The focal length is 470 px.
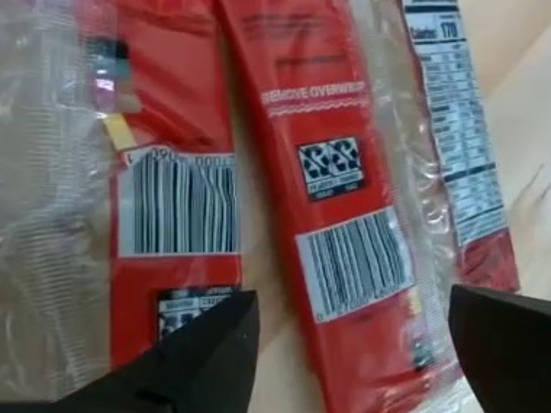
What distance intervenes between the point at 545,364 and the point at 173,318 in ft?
0.309

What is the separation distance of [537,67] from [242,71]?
18.4 cm

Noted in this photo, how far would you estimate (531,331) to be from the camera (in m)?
0.071

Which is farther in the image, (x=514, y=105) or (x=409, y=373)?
(x=514, y=105)

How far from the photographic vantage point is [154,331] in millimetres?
128

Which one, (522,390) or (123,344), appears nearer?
(522,390)

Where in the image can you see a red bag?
(342,223)

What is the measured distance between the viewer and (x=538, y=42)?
10.01 inches

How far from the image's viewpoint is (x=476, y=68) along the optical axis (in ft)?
0.751

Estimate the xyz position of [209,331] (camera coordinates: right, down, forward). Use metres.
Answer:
(-0.012, 0.022, 0.083)

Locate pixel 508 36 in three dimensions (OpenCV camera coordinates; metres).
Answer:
(0.123, -0.090, 0.243)

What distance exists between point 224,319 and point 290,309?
82 mm

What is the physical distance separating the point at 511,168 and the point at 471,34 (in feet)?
0.230

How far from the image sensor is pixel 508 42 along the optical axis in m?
0.243

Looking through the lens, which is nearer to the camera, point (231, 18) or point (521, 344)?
point (521, 344)

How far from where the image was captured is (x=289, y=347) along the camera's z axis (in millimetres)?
167

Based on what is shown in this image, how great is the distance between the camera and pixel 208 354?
0.076 m

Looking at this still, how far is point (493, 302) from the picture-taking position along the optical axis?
81 mm
